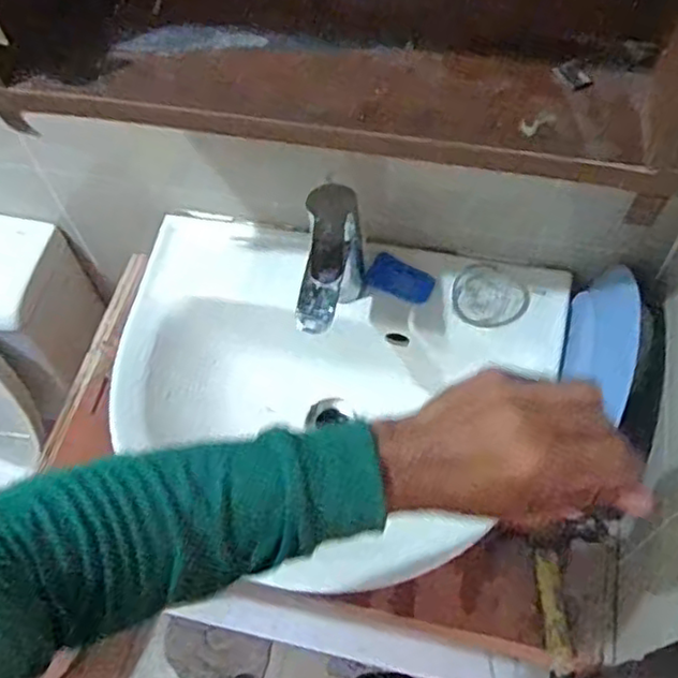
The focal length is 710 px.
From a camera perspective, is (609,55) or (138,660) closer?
(609,55)

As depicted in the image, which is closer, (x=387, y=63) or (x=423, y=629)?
(x=387, y=63)

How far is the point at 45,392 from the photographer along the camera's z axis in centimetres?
99.0

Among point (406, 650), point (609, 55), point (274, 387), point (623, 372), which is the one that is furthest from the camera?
point (406, 650)

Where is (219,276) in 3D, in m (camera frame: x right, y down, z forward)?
(-0.142, -0.074, 0.844)

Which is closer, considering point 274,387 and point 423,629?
point 274,387

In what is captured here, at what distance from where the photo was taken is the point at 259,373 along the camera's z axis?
87.1 cm

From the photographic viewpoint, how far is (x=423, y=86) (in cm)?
52.1

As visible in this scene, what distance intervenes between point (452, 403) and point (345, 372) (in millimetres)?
486

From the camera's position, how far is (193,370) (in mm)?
832

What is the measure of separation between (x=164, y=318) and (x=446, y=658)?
2.341 ft

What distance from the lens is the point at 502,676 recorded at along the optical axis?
107.0 cm

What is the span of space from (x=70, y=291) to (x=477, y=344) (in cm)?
56.4

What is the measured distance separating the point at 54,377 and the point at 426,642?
710mm

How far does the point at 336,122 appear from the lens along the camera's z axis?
0.505 meters

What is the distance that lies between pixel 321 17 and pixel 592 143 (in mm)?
240

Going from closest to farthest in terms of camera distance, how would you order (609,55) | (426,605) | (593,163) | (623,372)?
(593,163), (609,55), (623,372), (426,605)

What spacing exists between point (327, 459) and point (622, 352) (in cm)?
37.1

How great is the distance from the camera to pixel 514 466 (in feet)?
1.210

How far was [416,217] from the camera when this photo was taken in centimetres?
80.4

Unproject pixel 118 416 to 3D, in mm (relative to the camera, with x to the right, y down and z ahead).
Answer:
(-236, 83, 762)

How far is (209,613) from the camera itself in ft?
4.046

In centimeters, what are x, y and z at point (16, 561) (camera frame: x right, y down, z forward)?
(-14.9, 10.3, 32.9)
